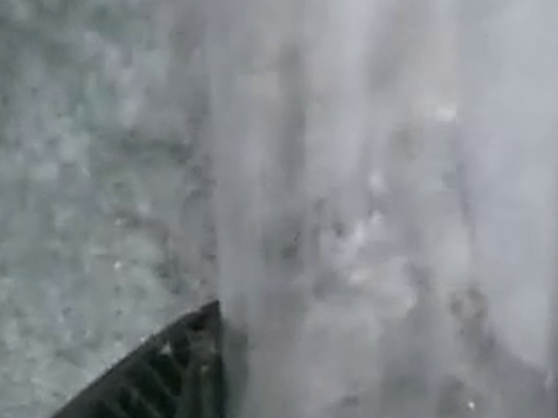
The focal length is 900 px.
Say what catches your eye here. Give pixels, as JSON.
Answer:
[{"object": "uncapped bottle", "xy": [399, 72]}]

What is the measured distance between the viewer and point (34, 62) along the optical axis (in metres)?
0.119

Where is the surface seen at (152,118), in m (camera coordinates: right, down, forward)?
(-0.017, -0.012, 0.121)

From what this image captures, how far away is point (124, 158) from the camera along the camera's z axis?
0.401ft

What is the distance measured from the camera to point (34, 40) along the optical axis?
11.8 centimetres

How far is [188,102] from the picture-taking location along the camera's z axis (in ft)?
0.396

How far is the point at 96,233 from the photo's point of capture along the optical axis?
0.125 m

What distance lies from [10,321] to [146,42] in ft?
0.144

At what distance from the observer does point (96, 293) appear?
0.128 m

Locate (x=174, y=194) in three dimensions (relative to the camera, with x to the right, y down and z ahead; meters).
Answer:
(-0.014, -0.002, 0.124)

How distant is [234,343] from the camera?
0.131 meters

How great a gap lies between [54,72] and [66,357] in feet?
0.133

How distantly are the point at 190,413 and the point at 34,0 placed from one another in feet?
0.183

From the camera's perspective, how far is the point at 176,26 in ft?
0.386

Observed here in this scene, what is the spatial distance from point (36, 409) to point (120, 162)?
3.9 cm
